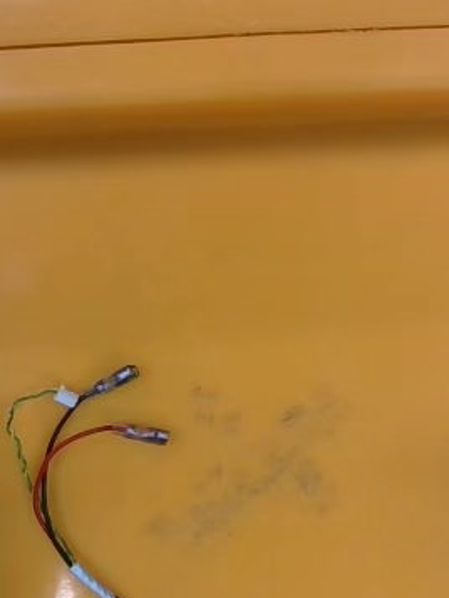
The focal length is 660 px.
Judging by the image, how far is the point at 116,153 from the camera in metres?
0.241

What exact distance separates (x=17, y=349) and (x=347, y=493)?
0.144 m

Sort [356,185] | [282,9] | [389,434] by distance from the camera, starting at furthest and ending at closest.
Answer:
[389,434]
[356,185]
[282,9]

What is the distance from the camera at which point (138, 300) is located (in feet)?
0.828

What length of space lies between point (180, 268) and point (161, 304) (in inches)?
0.60

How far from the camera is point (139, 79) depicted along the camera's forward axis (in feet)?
0.572

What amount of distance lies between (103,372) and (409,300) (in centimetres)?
12.1

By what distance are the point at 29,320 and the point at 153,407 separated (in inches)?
2.29

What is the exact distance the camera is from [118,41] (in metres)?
0.173

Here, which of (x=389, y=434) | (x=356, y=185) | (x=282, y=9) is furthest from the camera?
(x=389, y=434)

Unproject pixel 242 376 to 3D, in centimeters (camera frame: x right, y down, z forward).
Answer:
(0.7, 3.0, 25.8)

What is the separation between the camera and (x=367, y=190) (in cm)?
24.1

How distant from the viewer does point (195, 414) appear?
26.2cm

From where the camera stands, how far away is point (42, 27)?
0.172m

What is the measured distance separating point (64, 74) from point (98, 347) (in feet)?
0.369

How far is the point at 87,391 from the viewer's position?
0.261 m

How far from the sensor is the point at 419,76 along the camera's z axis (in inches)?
6.77

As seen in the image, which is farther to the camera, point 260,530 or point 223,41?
point 260,530

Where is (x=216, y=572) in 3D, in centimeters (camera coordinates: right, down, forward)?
(-0.3, 11.7, 27.7)

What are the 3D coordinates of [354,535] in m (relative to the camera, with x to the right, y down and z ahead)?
(0.055, 0.100, 0.271)

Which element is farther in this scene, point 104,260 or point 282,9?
point 104,260

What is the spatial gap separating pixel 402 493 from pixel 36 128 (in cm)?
19.5

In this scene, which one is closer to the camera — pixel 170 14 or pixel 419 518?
pixel 170 14
